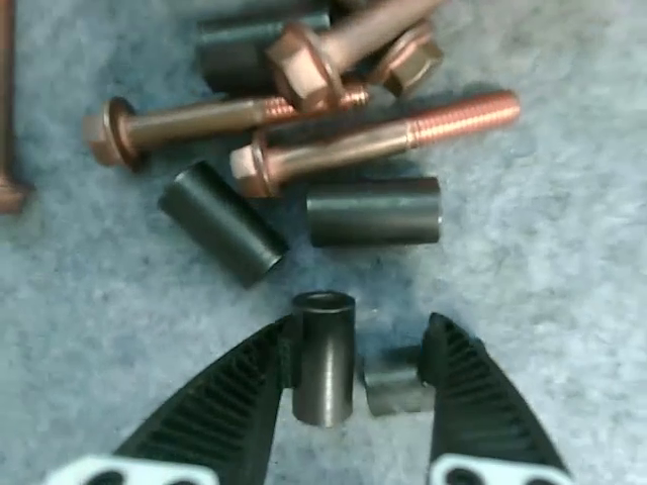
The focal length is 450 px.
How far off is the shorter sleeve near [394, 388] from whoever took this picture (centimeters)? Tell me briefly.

The camera sees the shorter sleeve near [394, 388] at a depth of 12.9 centimeters.

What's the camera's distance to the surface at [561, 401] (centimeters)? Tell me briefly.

The surface at [561, 401] sits 13.3 centimeters from the camera.

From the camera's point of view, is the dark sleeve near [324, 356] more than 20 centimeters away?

no

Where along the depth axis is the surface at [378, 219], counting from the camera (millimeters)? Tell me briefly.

The surface at [378, 219] lies at roughly 110 millimeters from the camera.

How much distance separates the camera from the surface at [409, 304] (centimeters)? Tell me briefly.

Seen from the camera, the surface at [409, 304] lies at a depth of 13.1 centimeters.

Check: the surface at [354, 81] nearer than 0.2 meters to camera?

yes

